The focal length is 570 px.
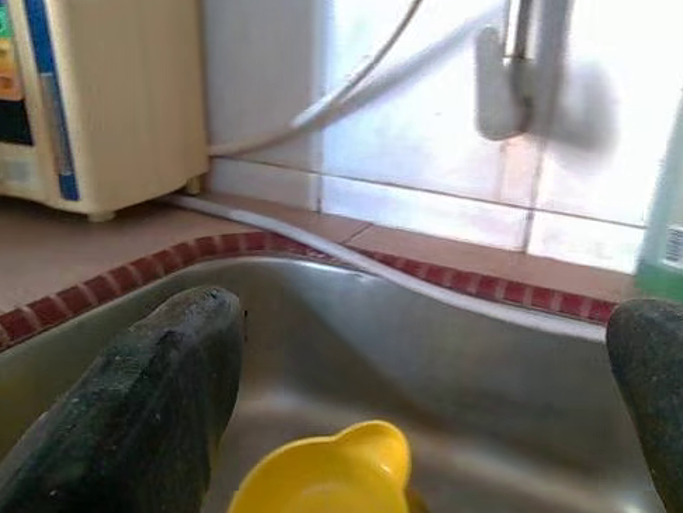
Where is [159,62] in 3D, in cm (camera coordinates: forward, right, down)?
(45.1, -14.1, -15.0)

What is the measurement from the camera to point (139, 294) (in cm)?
38.6

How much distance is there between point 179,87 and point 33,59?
0.12 metres

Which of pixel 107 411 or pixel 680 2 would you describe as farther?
pixel 680 2

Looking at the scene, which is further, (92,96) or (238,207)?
(238,207)

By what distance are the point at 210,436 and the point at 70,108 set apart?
372 mm

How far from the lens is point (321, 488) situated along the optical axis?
0.34 meters

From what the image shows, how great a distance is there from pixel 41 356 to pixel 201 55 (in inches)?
12.32

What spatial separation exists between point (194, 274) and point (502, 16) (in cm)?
29.3

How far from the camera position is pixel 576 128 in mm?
407

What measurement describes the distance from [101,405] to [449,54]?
1.376 ft

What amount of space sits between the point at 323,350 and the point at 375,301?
0.06 metres

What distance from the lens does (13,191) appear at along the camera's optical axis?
0.44 meters

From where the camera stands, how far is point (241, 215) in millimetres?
473

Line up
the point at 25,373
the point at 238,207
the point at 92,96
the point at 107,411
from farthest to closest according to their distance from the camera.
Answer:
1. the point at 238,207
2. the point at 92,96
3. the point at 25,373
4. the point at 107,411

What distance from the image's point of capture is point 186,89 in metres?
0.49

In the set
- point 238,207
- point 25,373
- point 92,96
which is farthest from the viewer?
point 238,207

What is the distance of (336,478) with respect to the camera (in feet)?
1.11

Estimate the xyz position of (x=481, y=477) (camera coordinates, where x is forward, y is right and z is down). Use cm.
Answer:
(39.2, 10.0, 15.8)

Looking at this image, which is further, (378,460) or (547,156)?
(547,156)

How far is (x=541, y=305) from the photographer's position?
37.0cm

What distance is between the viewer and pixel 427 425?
1.367 ft

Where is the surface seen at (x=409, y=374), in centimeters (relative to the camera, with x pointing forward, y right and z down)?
(41.6, 5.1, 8.8)
